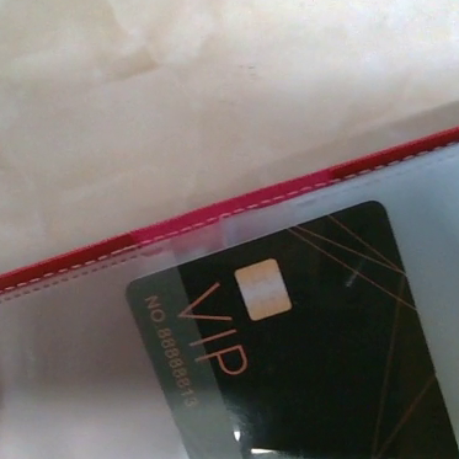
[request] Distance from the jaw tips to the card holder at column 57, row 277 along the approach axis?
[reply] ~2.3 cm
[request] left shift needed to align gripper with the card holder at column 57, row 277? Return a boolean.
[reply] True
